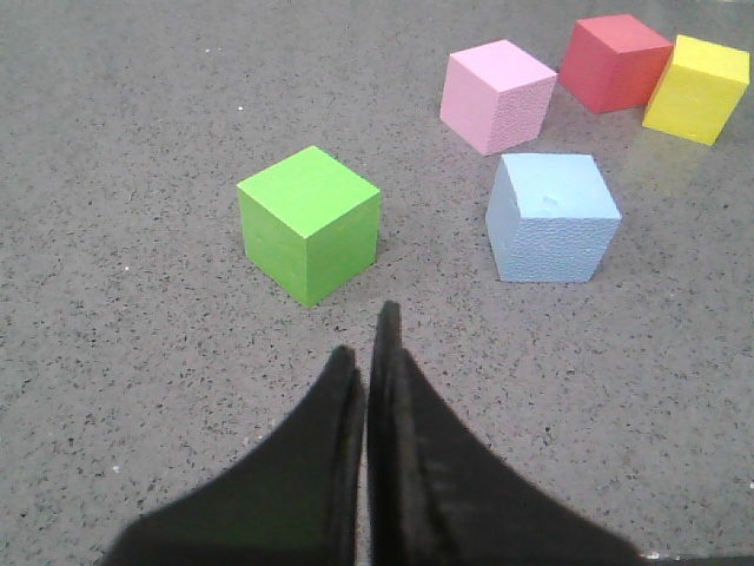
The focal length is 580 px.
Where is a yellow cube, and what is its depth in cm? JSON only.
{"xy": [702, 83], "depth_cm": 47.2}
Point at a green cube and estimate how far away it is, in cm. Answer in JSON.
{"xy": [310, 212], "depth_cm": 32.2}
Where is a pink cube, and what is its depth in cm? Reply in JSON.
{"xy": [498, 87], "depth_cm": 43.3}
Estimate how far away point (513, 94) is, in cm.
44.0
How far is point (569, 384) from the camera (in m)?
0.329
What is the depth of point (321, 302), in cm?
35.7
